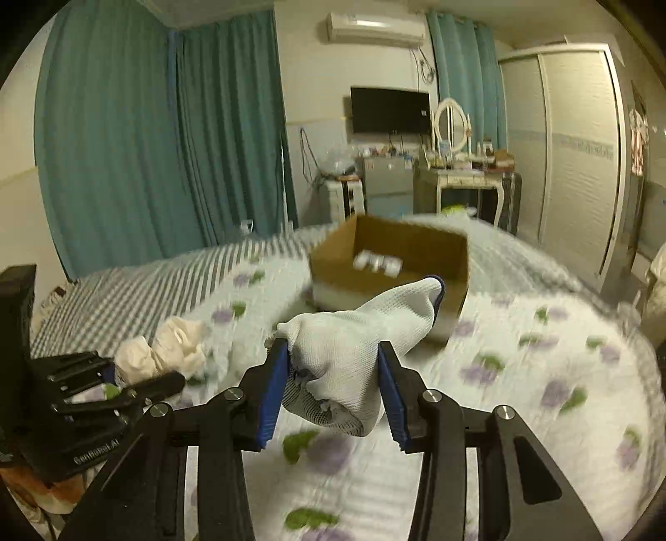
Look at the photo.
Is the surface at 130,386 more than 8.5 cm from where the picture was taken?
yes
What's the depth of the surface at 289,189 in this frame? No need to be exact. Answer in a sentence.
The distance between the camera and the surface at 289,189 comes out to 208 cm.
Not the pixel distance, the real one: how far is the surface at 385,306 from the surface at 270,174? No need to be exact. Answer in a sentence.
The real-world distance between the surface at 385,306 and the surface at 270,174 is approximately 217 cm.
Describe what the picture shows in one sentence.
A black gripper with blue pads holds a white sock-like cloth above a bed with a floral cover and a brown box on it, in a bedroom with teal curtains, a wall-mounted screen and a wardrobe.
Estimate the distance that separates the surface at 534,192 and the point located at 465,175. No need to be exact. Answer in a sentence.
As the crow flies, the surface at 534,192 to the point located at 465,175 is 87 cm.
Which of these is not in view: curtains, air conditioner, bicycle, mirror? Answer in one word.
Bicycle
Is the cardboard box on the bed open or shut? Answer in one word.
Open
